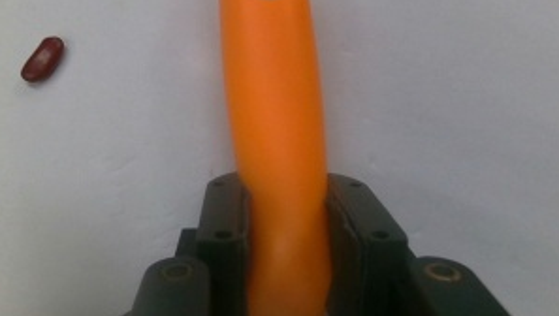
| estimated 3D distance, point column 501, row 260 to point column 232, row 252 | 8.0 cm. |
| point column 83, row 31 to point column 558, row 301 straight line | 15.6 cm. |
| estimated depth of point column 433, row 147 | 12.2 cm. |
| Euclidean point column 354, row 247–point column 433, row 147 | 5.9 cm. |
